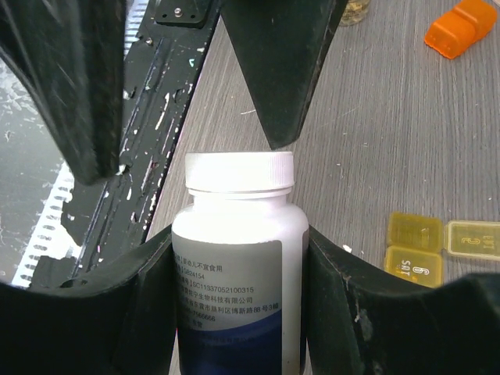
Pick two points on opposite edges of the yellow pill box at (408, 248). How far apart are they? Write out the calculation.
Real size ≈ 4.1 cm
Edge pixels: (387, 247), (441, 251)
Size in the image = √((441 − 387)² + (251 − 247)²) = 54 px
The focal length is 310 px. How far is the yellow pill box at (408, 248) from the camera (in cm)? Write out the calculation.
Distance from the camera = focal length × real size / size in the image = 310 × 4.1 / 54 = 23.5 cm
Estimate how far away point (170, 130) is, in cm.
34.5
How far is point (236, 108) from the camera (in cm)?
34.1
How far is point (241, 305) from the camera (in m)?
0.093
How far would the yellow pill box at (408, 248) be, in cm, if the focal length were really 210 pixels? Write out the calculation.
Distance from the camera = focal length × real size / size in the image = 210 × 4.1 / 54 = 15.9 cm
